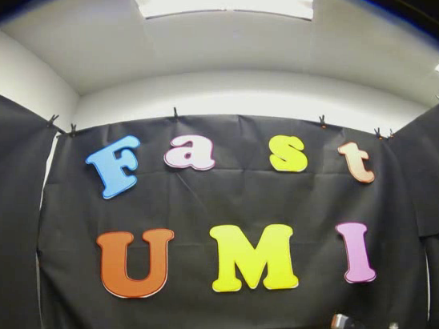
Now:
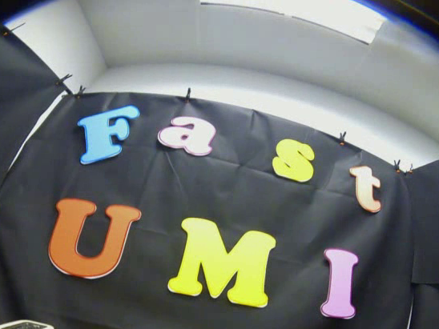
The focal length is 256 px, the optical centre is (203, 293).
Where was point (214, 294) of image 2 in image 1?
[252, 285]
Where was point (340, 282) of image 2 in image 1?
[356, 251]
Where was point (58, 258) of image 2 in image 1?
[112, 286]
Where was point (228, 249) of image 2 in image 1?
[254, 245]
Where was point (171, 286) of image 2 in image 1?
[215, 287]
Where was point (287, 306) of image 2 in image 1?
[316, 281]
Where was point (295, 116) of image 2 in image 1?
[275, 110]
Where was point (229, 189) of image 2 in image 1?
[240, 193]
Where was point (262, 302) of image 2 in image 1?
[294, 283]
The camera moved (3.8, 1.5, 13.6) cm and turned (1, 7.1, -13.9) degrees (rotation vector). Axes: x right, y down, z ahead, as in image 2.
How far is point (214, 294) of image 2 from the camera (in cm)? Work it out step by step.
Same point in image 1: (252, 285)
Lens distortion: small
Without the rotation = (252, 285) rotated by (-1, -7.1, 13.9) degrees = (220, 298)
Parallax in x = 220 - 214 = 6 px, too small to triangulate
Depth by eye ≈ 76.7 cm
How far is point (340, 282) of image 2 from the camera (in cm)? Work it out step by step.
Same point in image 1: (356, 251)
Lens distortion: too large to triangulate
Depth by eye ≈ 79.3 cm
